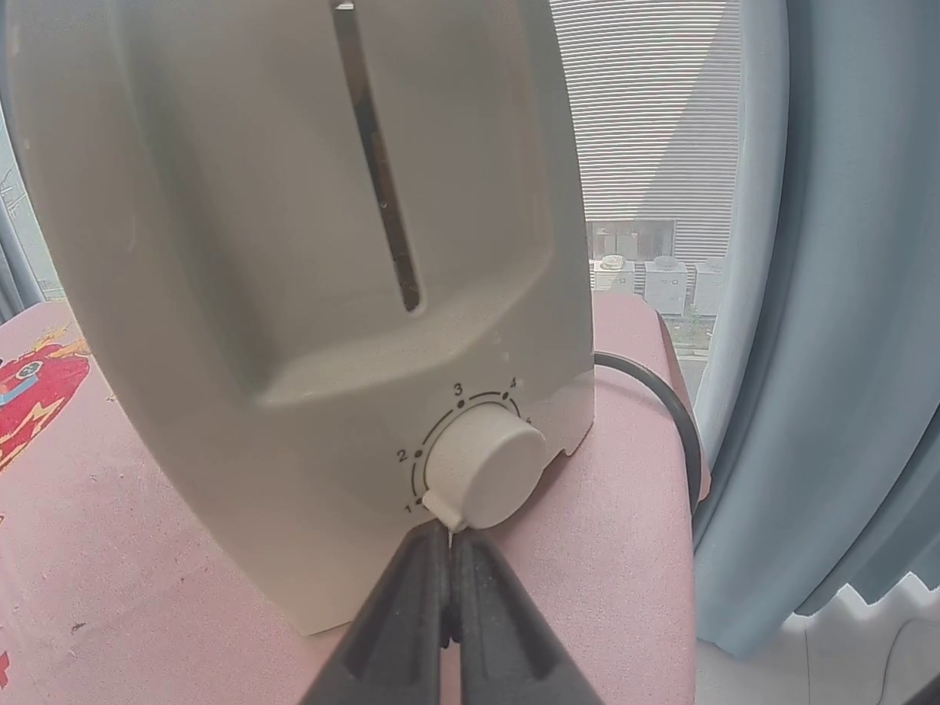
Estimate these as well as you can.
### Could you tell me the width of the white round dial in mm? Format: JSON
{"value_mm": 29}

